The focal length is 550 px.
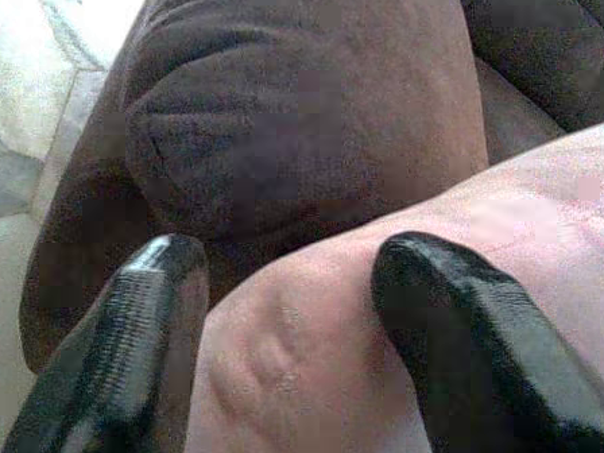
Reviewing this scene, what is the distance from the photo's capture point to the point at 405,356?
92 millimetres

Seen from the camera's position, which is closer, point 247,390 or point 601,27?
point 247,390

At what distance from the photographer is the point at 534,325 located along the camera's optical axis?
69 mm

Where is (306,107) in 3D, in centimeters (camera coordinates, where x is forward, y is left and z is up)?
(21.0, -0.1, 4.6)

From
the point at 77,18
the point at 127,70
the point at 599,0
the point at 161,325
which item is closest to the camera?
the point at 161,325

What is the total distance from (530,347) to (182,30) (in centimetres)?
19.6

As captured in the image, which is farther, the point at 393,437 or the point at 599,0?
the point at 599,0

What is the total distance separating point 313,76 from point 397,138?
4.4 centimetres

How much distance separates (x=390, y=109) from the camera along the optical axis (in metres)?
0.231

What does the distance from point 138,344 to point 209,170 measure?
14.6cm

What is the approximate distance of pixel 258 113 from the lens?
0.204 metres

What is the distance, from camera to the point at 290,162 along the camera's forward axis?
8.13 inches

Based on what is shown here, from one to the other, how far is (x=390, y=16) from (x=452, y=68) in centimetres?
4.7

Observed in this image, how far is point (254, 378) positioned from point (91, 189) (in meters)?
0.210

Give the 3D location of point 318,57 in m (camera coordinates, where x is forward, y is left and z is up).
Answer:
(0.219, -0.006, 0.068)

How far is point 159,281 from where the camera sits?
73mm

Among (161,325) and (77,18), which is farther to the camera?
(77,18)

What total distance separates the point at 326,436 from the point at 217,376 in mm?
24

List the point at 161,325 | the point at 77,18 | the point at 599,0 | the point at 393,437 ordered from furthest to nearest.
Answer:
the point at 77,18 → the point at 599,0 → the point at 393,437 → the point at 161,325

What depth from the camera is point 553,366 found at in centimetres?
6.4

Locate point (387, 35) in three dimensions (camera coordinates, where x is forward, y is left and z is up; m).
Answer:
(0.247, -0.038, 0.086)

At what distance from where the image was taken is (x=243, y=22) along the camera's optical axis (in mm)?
216

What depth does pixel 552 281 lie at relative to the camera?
0.106 metres
